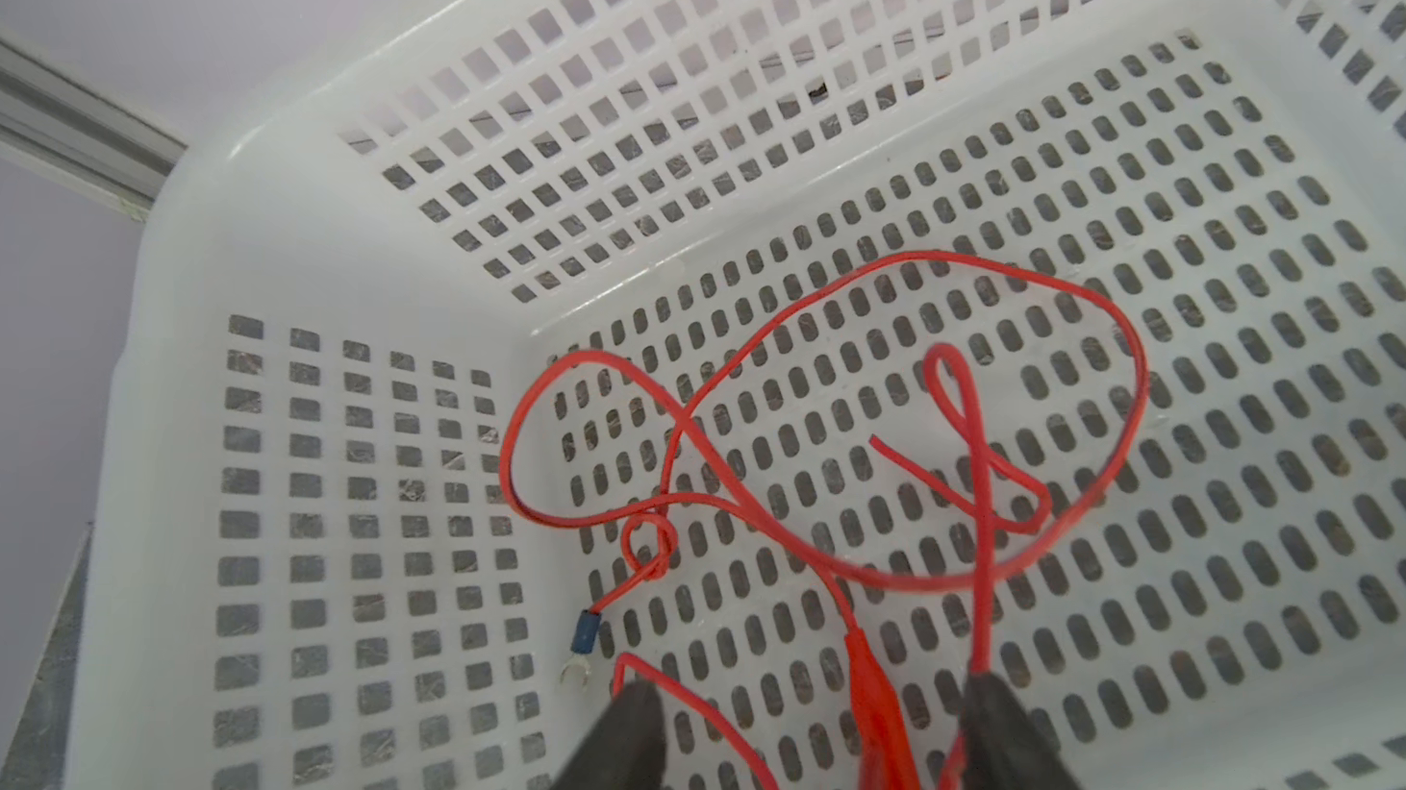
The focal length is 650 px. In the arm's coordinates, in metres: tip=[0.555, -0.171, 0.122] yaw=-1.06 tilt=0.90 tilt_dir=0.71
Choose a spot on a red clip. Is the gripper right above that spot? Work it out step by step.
Red clip: at (873, 712)
Spot straight below the gripper: (874, 691)
Gap right in the picture ≈ -0.001 m
Gap up in the picture ≈ -0.004 m
Picture right, in the arm's axes = (cos(yaw), sin(yaw)) = (cos(-1.06), sin(-1.06)) = (0.489, -0.872)
Picture up, in the arm's axes = (-sin(yaw), cos(yaw)) = (0.872, 0.489)
Move = gap right * picture right + gap up * picture up = -0.001 * (0.489, -0.872) + (-0.004) * (0.872, 0.489) = (-0.004, -0.001) m
Goal = tip + move = (0.555, -0.171) + (-0.004, -0.001) = (0.551, -0.172) m
Length of the move = sqrt((-0.004)^2 + (-0.001)^2) = 0.004 m
Lined up (within 0.02 m)? 0.004 < 0.02, so yes
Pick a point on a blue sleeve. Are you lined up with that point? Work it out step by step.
Blue sleeve: at (583, 632)
Spot straight below the gripper: (874, 691)
Gap right in the picture ≈ -0.091 m
Gap up in the picture ≈ 0.015 m
Picture right, in the arm's axes = (cos(yaw), sin(yaw)) = (cos(-1.06), sin(-1.06)) = (0.489, -0.872)
Picture up, in the arm's axes = (-sin(yaw), cos(yaw)) = (0.872, 0.489)
Move = gap right * picture right + gap up * picture up = -0.091 * (0.489, -0.872) + 0.015 * (0.872, 0.489) = (-0.031, 0.087) m
Goal = tip + move = (0.555, -0.171) + (-0.031, 0.087) = (0.524, -0.084) m
Length of the move = sqrt((-0.031)^2 + 0.087^2) = 0.092 m
Lined up (within 0.02 m)? 0.092 >= 0.02, so no
